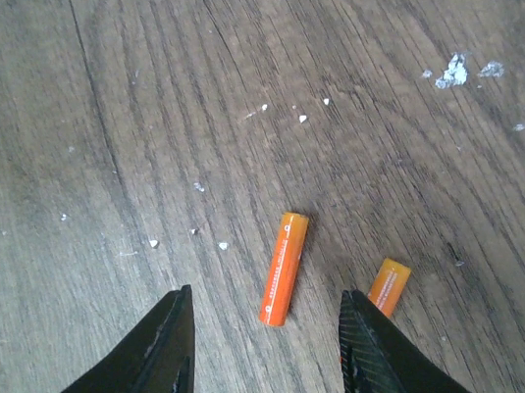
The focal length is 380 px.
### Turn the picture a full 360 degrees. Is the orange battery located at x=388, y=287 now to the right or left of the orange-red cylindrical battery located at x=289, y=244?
right

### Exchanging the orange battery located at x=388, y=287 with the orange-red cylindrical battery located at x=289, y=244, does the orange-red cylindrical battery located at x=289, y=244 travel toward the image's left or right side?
right

